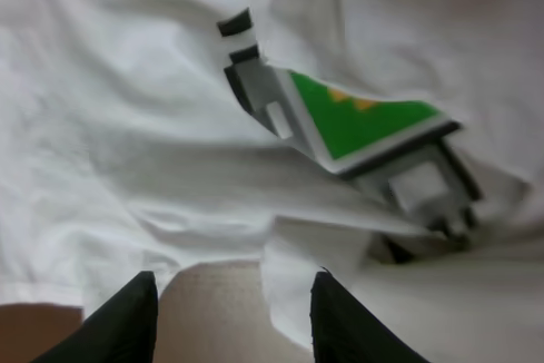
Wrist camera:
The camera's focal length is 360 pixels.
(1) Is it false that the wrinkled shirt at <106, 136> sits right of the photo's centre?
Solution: Yes.
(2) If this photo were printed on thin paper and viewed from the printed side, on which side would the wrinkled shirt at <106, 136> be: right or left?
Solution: Left.
